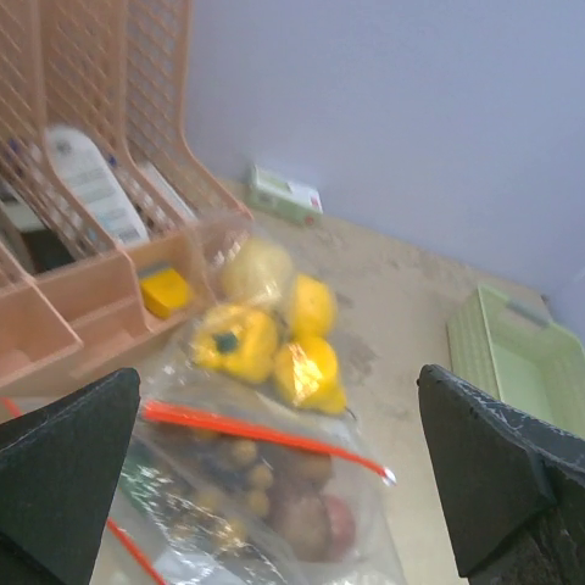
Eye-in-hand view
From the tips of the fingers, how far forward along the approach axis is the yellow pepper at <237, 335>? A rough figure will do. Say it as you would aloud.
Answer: Eighteen centimetres
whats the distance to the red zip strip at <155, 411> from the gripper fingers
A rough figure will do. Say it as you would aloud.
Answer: Twenty centimetres
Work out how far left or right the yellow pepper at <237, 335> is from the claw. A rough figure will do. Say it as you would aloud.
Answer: Left by five centimetres
